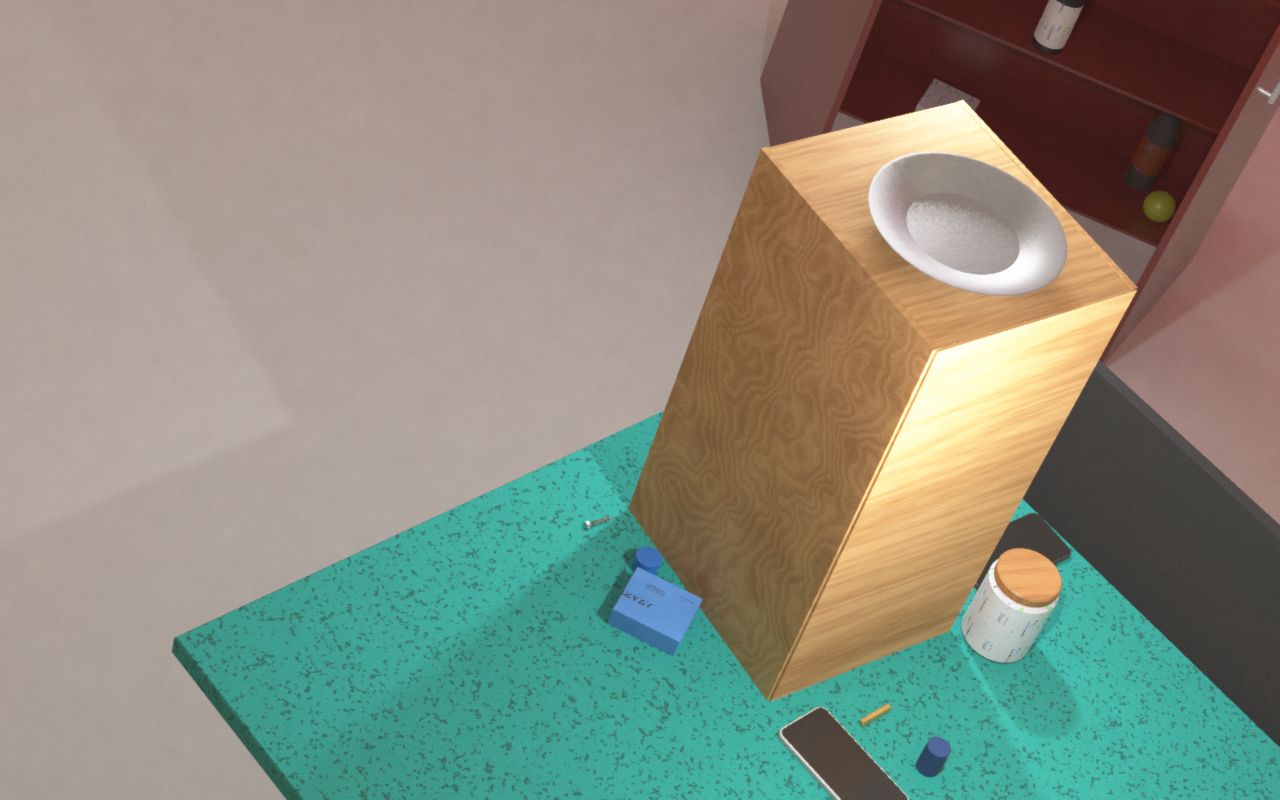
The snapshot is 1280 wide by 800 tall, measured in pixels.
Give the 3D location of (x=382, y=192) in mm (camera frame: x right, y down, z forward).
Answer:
(-451, -364, 4089)

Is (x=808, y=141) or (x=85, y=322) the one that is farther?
(x=85, y=322)

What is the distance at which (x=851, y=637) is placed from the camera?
105.51 inches

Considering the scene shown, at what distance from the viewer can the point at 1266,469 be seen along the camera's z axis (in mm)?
4160

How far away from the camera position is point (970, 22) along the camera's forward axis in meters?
4.36

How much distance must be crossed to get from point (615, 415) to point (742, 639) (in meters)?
1.19

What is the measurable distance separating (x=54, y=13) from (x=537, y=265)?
3.284ft

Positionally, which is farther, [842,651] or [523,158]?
[523,158]

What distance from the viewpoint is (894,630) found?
8.972 ft

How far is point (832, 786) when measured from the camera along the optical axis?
2.62 meters

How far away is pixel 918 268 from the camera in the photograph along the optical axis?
7.644 feet

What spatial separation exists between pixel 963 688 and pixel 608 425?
1187mm

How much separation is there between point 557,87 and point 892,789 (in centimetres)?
210.2

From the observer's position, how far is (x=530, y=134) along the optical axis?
14.097 ft

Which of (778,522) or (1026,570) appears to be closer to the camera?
(778,522)

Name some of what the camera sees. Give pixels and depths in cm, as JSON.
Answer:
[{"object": "plate", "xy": [967, 224], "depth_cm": 242.3}]

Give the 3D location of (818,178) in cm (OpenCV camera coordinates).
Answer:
(18.5, -23.0, 242.2)

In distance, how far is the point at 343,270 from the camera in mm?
3932
